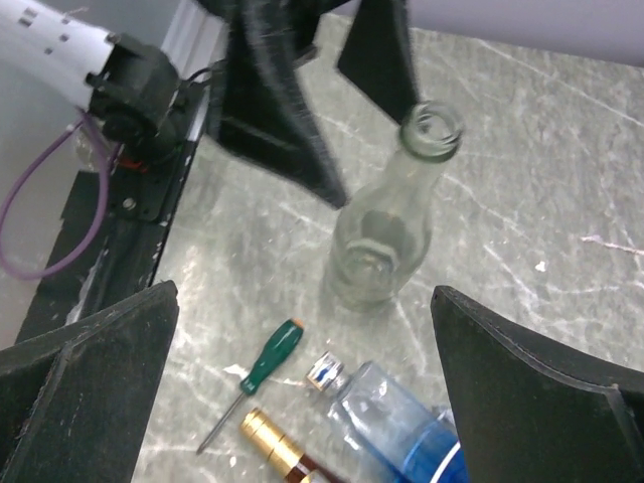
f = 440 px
pixel <312, 156> behind pixel <150, 353> (depth)	0.10 meters
depth to the blue bottle at <407, 418>	0.40 meters
Distance (pixel <519, 202>, the blue bottle at <407, 418>)	0.30 meters
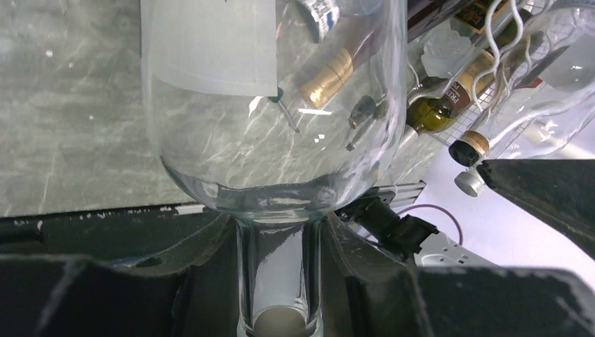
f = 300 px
depth to pixel <356, 241>	0.09 meters
Distance (pixel <53, 22>, pixel <356, 241>)	0.19 meters
